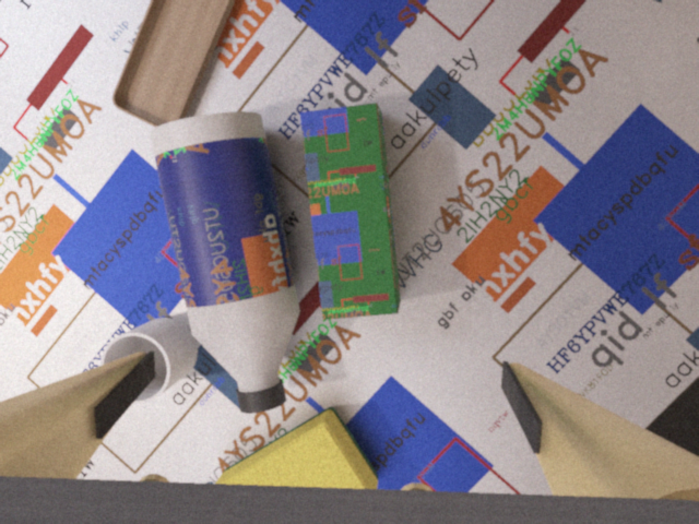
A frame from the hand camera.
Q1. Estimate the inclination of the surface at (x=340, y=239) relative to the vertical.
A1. 90°

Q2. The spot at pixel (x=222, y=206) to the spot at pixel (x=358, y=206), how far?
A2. 3 inches

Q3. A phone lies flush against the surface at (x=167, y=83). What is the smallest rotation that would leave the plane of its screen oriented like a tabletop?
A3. 0°

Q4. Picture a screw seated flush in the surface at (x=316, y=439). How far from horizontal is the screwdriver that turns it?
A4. 89°

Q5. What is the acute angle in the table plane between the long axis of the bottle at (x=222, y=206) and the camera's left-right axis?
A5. 79°

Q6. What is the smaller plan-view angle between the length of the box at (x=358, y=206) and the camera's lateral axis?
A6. 84°

